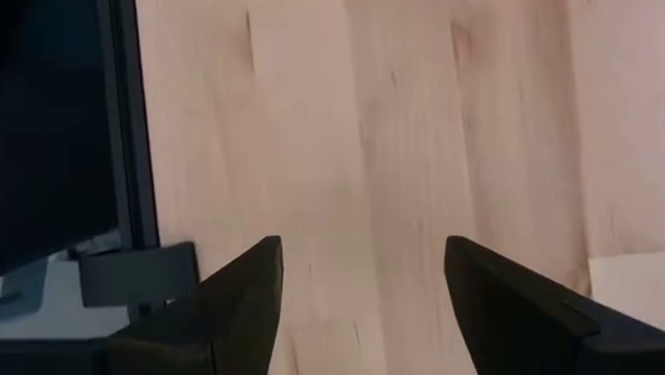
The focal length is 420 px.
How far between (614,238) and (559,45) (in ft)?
0.279

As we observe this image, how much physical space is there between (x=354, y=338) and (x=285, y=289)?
1.50 inches

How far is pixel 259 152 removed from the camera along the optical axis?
0.632 ft

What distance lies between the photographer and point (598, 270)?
0.571ft

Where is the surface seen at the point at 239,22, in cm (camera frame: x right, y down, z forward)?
(-4.4, -7.8, 19.5)

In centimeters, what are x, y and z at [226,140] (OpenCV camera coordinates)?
(-5.0, -2.2, 19.5)

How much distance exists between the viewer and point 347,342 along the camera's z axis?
18.8 centimetres

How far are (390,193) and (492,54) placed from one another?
7.5cm

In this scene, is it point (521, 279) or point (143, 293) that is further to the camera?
point (143, 293)

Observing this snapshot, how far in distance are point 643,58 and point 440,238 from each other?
11.4 cm

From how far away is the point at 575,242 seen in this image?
17.5cm

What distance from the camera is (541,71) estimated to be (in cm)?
17.7

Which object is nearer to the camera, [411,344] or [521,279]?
[521,279]

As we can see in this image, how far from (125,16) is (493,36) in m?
0.173

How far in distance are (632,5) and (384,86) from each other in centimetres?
10.9

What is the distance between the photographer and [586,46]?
0.175 meters

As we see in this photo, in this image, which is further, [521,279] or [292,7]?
[292,7]

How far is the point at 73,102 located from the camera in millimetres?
383

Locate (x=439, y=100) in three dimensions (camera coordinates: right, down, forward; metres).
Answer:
(0.047, -0.038, 0.183)

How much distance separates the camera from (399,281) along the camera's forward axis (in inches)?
7.28

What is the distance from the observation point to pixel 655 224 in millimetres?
171
